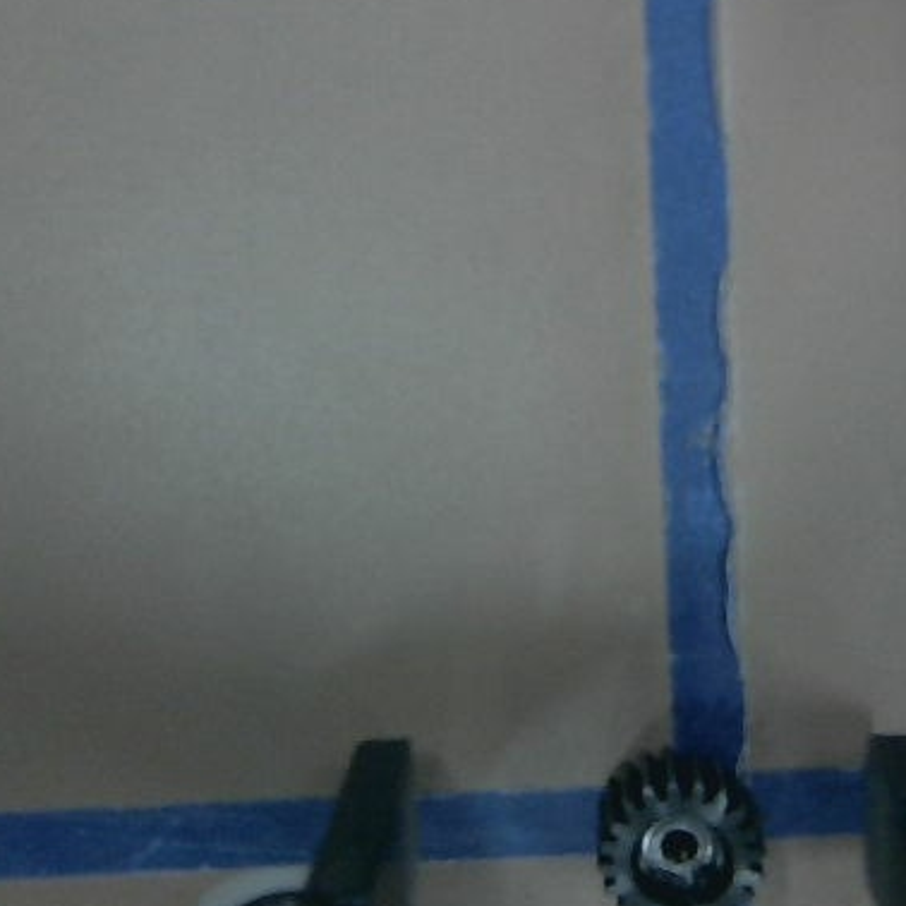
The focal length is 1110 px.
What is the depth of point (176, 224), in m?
0.146
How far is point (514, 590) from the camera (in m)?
0.152
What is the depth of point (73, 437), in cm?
15.0
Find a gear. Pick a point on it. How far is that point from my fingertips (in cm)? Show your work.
Where the fingertips would meet: pixel (636, 788), depth ≈ 16.0 cm
Gear: pixel (679, 828), depth ≈ 14.9 cm
Forward = object depth - fingertip depth = 14.9 - 16.0 = -1.1 cm
Right of the fingertips ≈ 0.5 cm
Down from the fingertips ≈ 0.1 cm
Distance = √(forward² + right² + down²) = √((-1.1)² + 0.5² + 0.1²) = 1.2 cm
